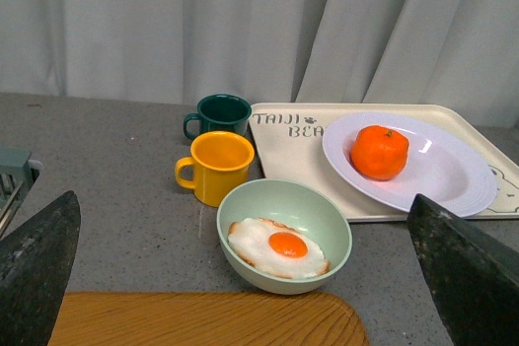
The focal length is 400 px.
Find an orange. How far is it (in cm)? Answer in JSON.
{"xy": [379, 150], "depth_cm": 51.7}
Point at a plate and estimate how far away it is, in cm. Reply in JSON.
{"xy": [445, 170], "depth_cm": 57.9}
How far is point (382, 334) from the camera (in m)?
0.364
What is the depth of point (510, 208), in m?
0.518
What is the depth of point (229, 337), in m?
0.340
